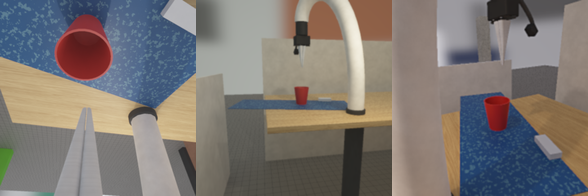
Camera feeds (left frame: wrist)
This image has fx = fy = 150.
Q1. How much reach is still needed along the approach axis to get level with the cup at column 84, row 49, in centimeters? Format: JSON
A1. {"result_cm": 19.5}

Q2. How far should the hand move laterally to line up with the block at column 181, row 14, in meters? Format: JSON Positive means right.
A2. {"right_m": 0.150}

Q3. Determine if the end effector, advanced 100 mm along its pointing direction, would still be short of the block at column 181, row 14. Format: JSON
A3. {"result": true}

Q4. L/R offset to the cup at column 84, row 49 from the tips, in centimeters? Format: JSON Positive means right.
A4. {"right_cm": -2.0}

